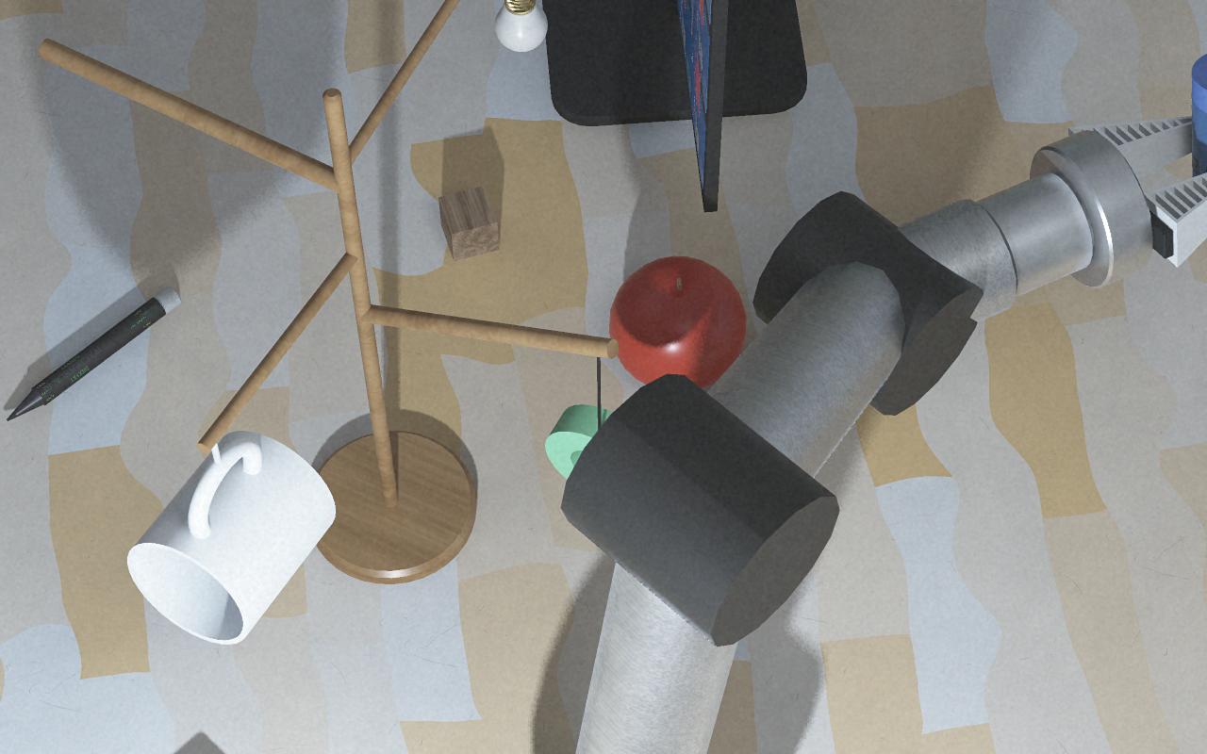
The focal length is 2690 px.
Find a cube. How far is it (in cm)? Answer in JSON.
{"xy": [469, 223], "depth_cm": 168.9}
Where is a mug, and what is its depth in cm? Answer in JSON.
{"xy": [232, 537], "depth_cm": 134.3}
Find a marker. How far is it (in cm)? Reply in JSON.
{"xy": [99, 351], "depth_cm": 166.1}
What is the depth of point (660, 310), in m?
1.600
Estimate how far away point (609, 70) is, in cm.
178.0
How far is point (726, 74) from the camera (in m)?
1.777
